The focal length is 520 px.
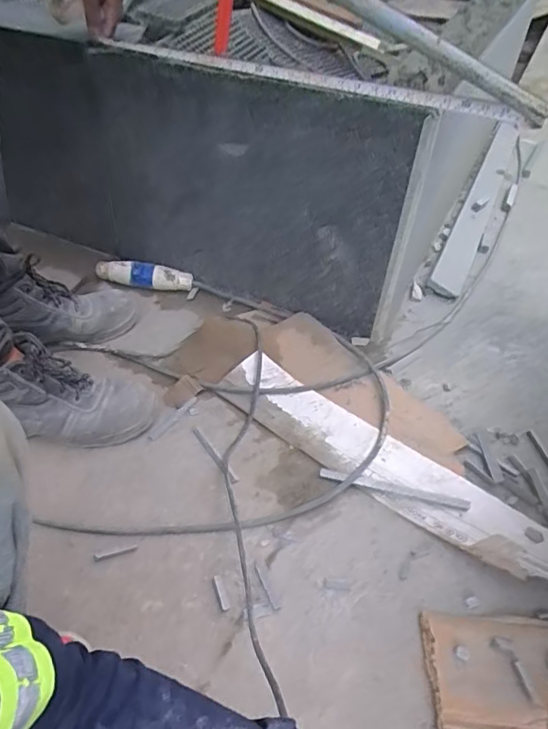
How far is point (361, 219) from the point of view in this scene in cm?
87.4

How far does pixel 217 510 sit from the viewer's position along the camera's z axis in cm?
70.7

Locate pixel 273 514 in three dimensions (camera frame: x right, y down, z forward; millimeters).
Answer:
(-1, 211, 718)

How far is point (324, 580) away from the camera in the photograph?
2.122 ft

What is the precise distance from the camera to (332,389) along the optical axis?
89.4 centimetres

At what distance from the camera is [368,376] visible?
92.8 centimetres

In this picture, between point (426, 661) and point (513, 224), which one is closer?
point (426, 661)

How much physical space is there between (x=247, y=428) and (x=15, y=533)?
0.547m

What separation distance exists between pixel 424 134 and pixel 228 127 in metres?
0.310

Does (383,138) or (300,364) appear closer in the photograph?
(383,138)

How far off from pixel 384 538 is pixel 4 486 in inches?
21.54

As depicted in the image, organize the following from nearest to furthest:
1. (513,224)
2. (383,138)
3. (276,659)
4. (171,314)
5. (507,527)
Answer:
(276,659)
(507,527)
(383,138)
(171,314)
(513,224)

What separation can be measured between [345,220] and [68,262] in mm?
620

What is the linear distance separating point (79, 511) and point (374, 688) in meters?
0.431

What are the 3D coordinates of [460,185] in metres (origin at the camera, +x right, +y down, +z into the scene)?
(0.512, -0.490, 1.517)

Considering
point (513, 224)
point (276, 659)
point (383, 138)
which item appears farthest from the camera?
point (513, 224)

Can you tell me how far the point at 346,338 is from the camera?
1.001 metres

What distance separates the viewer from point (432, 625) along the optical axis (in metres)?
0.609

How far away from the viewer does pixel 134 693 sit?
278 millimetres

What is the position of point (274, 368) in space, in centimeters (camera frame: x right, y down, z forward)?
(-0.1, 0.9, 90.4)

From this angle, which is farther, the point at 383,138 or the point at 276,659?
the point at 383,138

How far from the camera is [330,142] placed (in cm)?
83.2

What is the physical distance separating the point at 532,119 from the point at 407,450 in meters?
0.469
